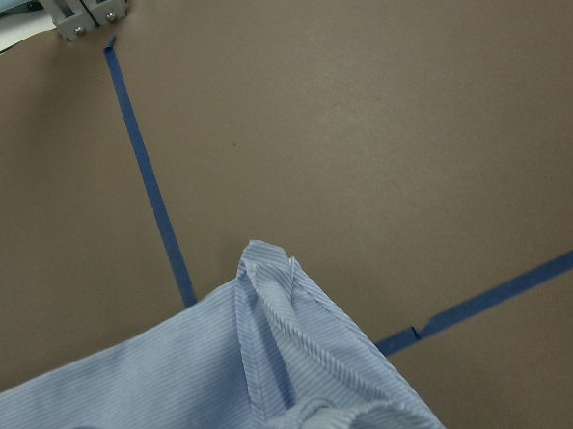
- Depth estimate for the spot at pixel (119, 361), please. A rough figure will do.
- About 30 cm
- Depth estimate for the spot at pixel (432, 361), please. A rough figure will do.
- About 27 cm
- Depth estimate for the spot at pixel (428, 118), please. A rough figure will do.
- About 34 cm
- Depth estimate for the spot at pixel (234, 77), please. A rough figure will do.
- About 38 cm
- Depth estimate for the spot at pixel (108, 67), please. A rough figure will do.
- About 41 cm
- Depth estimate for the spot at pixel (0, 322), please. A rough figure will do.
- About 33 cm
